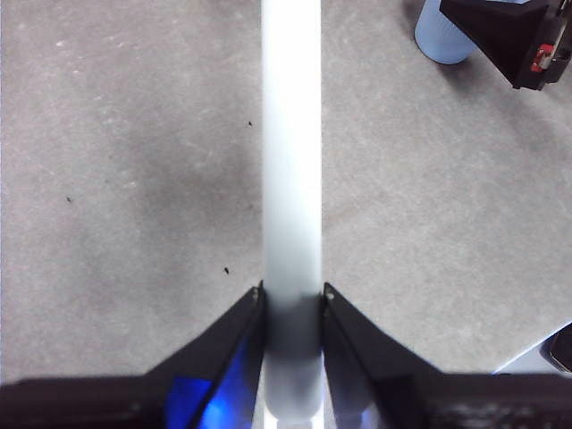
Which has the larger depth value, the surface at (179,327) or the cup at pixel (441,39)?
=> the cup at pixel (441,39)
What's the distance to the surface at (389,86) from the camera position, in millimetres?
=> ~364 mm
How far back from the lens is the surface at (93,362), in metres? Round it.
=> ~0.27 m
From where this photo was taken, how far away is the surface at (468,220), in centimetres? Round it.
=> ~33 cm
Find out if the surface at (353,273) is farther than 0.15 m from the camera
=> yes
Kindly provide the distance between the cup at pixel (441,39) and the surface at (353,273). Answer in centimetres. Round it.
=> ~22 cm
